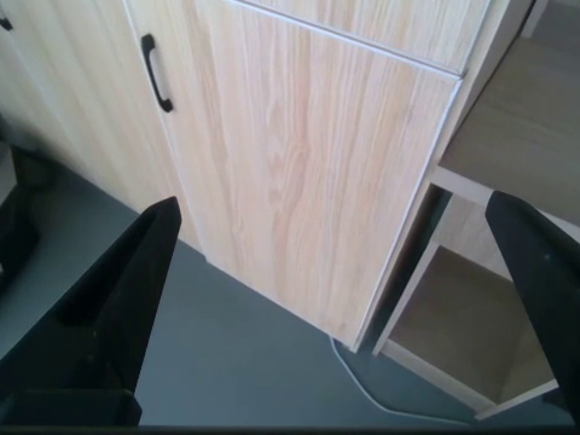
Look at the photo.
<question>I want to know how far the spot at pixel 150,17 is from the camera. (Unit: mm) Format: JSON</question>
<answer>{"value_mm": 527}</answer>
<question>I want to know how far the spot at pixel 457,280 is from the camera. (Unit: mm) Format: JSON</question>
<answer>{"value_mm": 997}</answer>
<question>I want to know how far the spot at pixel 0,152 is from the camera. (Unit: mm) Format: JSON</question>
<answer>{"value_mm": 1063}</answer>
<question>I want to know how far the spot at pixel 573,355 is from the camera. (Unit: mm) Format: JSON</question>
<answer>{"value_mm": 90}</answer>
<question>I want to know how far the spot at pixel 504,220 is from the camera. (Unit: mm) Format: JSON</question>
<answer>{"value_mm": 120}</answer>
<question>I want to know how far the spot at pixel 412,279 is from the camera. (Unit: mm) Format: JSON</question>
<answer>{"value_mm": 676}</answer>
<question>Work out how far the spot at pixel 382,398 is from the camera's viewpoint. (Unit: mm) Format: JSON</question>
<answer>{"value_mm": 942}</answer>
